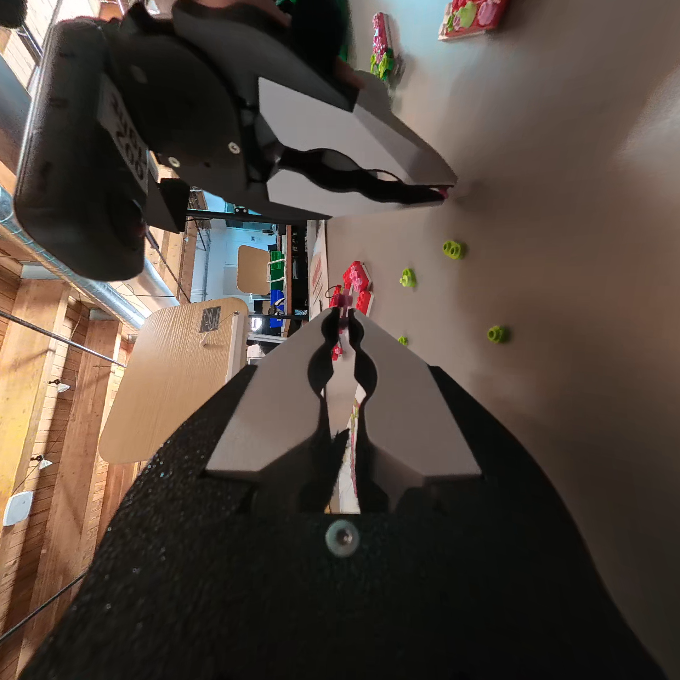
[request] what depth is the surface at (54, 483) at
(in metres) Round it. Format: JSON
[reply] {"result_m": 3.52}
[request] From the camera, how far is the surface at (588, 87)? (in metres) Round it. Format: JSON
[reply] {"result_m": 0.09}
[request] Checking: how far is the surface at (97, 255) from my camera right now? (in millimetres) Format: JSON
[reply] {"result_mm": 108}
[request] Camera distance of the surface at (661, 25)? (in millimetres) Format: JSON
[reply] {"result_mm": 75}
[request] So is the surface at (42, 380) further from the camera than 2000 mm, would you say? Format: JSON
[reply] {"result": true}
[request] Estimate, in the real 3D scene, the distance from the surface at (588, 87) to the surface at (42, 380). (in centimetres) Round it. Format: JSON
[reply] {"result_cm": 412}
